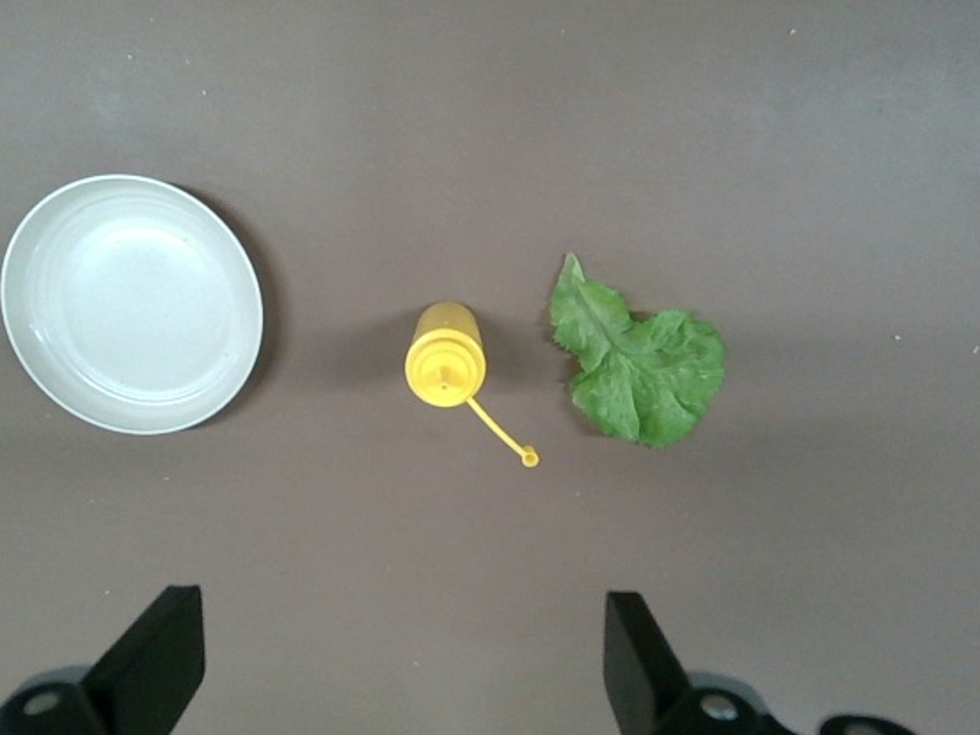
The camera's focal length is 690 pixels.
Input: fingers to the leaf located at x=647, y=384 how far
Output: approx 41.4 centimeters
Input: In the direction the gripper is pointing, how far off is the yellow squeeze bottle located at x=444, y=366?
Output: I'd say 23.6 centimeters.
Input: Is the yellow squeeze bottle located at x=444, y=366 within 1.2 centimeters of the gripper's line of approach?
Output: Nope
